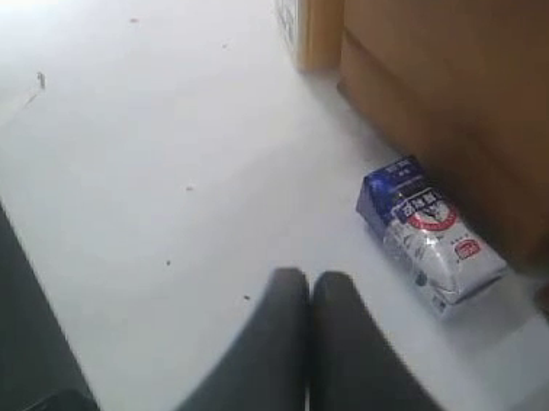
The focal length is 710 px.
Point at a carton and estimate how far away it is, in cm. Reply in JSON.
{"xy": [430, 246], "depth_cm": 45.7}
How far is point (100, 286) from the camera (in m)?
0.485
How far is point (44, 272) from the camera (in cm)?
49.3
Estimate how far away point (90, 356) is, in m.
0.455
